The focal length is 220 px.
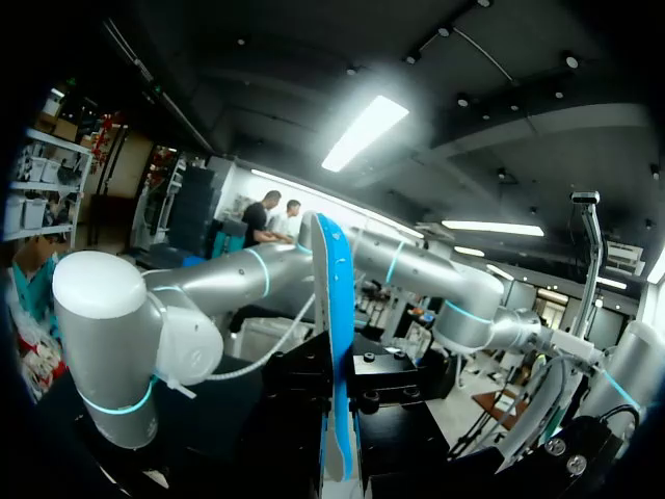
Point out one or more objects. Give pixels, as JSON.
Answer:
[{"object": "insole", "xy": [335, 364]}]

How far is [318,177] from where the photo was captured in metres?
4.450

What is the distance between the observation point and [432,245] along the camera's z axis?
4.822 m

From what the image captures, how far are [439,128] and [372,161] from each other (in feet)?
4.910

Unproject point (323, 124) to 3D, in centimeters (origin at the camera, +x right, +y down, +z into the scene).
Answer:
(-22.4, -199.0, 291.5)

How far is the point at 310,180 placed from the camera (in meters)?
4.419

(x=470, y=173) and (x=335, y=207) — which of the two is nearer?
(x=470, y=173)

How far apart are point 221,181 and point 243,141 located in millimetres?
1015

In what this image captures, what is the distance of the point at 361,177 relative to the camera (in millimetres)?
3988

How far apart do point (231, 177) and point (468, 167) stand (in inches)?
177.97

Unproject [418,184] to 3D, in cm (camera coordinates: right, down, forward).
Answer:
(145.5, -128.8, 368.3)

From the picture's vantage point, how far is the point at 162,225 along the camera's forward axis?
9.821ft

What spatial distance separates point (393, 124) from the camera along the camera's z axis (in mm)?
1787

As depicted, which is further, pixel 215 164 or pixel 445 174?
pixel 215 164

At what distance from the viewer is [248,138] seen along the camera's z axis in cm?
403.0

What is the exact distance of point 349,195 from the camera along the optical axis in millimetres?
4580

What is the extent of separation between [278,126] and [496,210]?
4137mm

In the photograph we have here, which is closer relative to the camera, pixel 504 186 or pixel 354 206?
pixel 504 186
